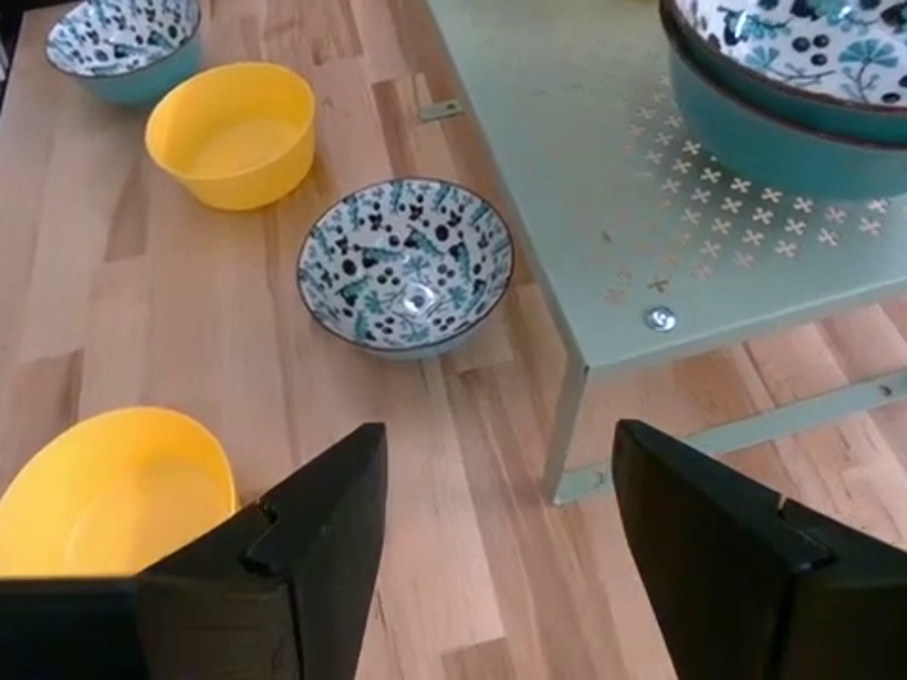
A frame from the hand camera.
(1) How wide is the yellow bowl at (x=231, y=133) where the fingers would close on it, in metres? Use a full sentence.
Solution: A gripper closing on the yellow bowl at (x=231, y=133) needs an opening of about 0.120 metres.
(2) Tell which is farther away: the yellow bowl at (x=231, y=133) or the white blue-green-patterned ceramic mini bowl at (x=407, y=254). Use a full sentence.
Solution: Of the yellow bowl at (x=231, y=133) and the white blue-green-patterned ceramic mini bowl at (x=407, y=254), the more remote from the camera is the yellow bowl.
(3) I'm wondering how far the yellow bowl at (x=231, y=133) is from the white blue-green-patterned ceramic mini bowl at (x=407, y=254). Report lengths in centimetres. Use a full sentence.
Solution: The Euclidean distance from the white blue-green-patterned ceramic mini bowl at (x=407, y=254) to the yellow bowl at (x=231, y=133) measures 19.8 centimetres.
